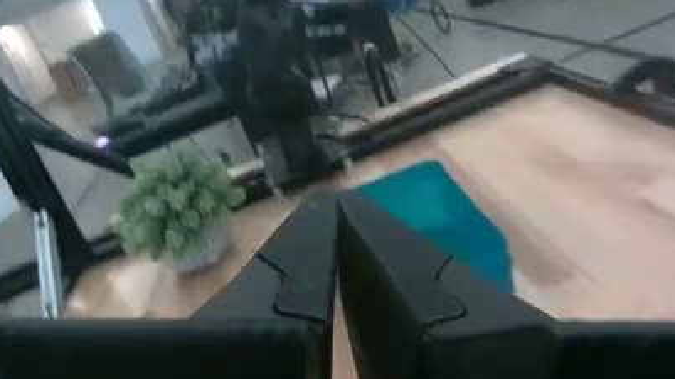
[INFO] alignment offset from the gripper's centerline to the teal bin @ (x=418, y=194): right: 11.4 cm, then down: 19.4 cm
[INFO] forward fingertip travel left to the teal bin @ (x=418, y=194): 36.0 cm
